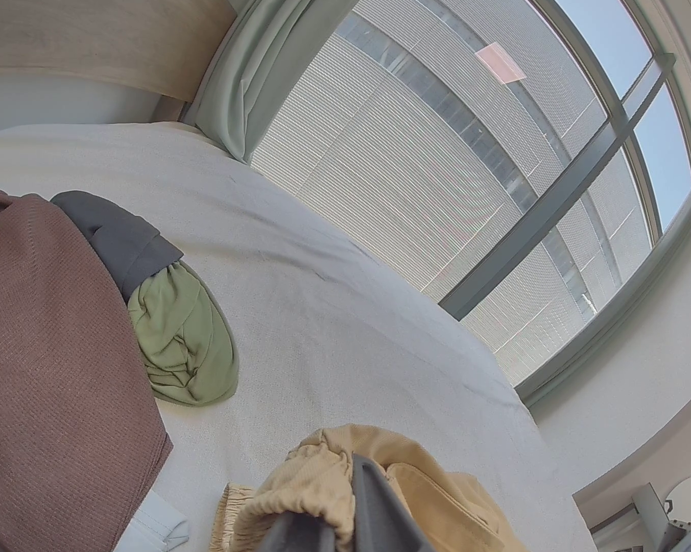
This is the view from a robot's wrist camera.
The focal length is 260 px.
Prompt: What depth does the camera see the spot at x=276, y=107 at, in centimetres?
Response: That's 92.1 cm.

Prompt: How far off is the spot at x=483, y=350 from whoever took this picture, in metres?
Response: Looks like 1.315 m.

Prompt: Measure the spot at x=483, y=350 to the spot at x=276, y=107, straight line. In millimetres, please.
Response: Straight line: 1504 mm.

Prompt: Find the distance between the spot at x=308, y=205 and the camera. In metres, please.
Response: About 1.196 m.

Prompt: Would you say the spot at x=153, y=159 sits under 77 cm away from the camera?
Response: yes

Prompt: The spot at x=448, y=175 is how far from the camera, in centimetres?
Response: 120.8 cm or so.

